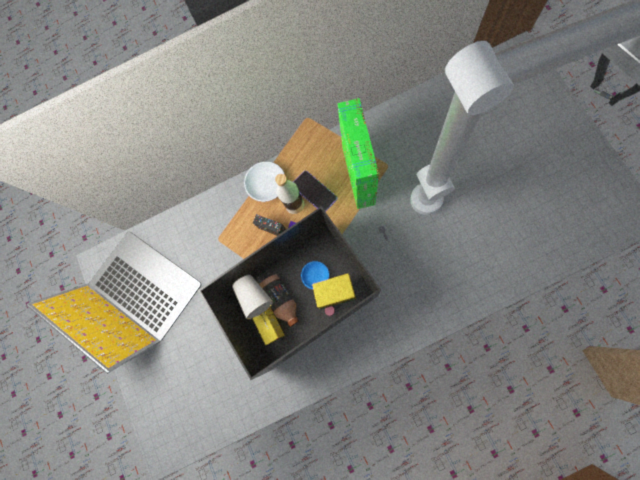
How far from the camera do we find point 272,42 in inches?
45.13

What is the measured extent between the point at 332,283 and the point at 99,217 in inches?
40.02

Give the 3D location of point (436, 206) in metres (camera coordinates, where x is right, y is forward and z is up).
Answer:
(0.344, 1.186, 0.099)

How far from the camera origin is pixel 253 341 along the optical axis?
1.174 meters

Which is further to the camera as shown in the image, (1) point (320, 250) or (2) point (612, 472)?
(2) point (612, 472)

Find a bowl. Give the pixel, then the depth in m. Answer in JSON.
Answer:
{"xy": [262, 181], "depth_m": 1.293}

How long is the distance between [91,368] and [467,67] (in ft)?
7.439

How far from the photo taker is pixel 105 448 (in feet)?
6.595

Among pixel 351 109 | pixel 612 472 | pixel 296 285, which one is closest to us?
pixel 351 109

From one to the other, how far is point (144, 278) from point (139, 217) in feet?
1.812

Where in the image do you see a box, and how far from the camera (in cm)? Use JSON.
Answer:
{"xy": [268, 225], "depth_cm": 118.7}

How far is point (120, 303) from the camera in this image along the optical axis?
49.11 inches

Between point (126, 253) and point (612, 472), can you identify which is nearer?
point (126, 253)

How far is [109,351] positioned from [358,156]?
0.845 meters

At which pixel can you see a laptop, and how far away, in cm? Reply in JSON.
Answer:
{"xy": [121, 304], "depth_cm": 124.7}

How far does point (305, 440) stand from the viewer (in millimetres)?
1922

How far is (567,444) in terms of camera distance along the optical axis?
5.923ft

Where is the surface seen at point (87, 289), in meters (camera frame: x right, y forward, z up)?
(-0.723, 1.249, -0.154)

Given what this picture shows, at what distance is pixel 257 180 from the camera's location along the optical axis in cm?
129.5

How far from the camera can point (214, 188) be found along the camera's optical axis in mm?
1310

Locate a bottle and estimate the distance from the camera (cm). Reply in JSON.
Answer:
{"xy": [289, 194], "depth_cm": 110.9}
